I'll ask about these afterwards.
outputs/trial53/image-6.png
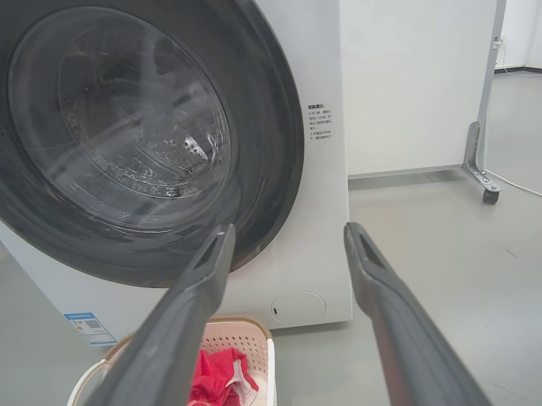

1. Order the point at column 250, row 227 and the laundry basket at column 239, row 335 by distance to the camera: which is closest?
The point at column 250, row 227 is closer to the camera.
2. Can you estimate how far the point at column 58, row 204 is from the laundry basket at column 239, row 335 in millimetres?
Somewhere around 359 mm.
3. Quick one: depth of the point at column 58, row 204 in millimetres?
446 mm or so.
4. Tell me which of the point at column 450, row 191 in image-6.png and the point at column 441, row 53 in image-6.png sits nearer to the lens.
The nearer one is the point at column 441, row 53 in image-6.png.
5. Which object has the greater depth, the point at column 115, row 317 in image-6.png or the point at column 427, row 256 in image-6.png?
The point at column 427, row 256 in image-6.png sits farther back.
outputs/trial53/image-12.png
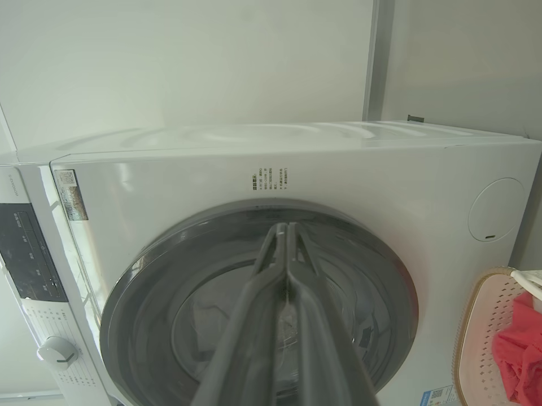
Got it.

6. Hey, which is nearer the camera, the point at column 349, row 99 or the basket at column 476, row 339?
It's the basket at column 476, row 339.
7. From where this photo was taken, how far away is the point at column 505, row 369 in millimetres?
371 mm or so.
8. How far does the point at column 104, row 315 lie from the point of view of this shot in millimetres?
I'd say 397 mm.
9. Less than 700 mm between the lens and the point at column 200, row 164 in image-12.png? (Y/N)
Y
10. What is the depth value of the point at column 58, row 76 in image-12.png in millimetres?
Close to 833 mm.
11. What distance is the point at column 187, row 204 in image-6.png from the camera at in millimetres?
The point at column 187, row 204 in image-6.png sits about 452 mm away.
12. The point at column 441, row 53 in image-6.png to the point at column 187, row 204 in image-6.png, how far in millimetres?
Best guess: 869 mm.
